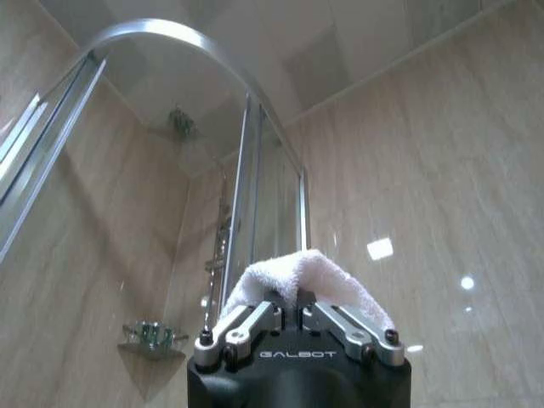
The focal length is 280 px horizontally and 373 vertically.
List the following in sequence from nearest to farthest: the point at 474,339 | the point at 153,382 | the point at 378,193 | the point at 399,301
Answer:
the point at 474,339, the point at 399,301, the point at 378,193, the point at 153,382

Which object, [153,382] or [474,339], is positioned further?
[153,382]

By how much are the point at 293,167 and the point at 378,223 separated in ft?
1.447

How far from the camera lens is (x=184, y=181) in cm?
184.0

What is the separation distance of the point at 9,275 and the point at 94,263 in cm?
28.9

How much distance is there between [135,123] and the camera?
1.606 meters

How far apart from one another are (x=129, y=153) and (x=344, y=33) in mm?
1230

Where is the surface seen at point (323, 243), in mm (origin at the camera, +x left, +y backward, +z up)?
(-205, -1186, -113)

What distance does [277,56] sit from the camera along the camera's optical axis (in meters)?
1.410

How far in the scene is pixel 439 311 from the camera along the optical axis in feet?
2.841

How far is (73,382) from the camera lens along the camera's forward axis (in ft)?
3.439

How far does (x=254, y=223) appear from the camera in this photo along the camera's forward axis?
3.147 ft

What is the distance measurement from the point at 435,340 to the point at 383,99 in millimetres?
875

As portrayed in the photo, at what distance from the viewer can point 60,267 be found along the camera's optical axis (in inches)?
43.52

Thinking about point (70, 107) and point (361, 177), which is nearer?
point (70, 107)

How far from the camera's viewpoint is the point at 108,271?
1269mm

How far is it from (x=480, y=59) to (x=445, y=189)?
516 millimetres

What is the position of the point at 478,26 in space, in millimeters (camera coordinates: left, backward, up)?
(-928, -1258, 621)

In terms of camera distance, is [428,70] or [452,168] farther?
[428,70]

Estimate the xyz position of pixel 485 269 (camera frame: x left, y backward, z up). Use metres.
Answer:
(-0.655, -0.857, -0.144)

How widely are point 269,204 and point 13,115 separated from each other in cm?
104.2

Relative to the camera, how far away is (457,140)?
1.084 metres

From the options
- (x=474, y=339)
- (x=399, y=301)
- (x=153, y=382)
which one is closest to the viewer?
(x=474, y=339)
